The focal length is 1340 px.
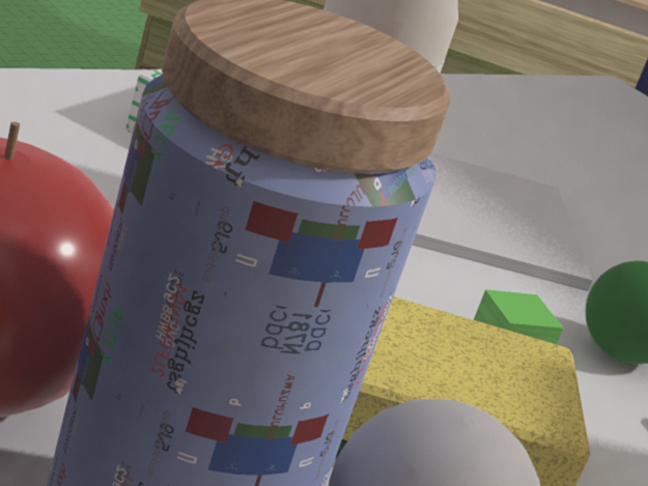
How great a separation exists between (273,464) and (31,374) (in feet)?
0.268

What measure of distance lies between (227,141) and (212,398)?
57 millimetres

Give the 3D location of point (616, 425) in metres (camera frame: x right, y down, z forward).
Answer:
(0.104, 0.065, 0.476)

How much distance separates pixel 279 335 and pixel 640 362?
265mm

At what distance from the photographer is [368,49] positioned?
295 mm

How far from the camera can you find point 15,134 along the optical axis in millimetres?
352

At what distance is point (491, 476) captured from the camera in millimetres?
330

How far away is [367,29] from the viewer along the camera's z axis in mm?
308

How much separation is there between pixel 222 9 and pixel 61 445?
0.112 meters

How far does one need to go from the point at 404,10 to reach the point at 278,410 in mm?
209

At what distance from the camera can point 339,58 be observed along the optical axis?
284 millimetres

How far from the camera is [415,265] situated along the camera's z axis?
1.781 ft

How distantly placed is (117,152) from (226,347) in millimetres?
289

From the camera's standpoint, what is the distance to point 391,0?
0.459 m

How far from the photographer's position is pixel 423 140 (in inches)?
10.88

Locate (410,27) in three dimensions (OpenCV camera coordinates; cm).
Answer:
(3.0, -7.4, 46.2)

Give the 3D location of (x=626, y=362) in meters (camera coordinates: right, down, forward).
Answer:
(0.116, 0.046, 0.513)

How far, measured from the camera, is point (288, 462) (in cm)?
30.1
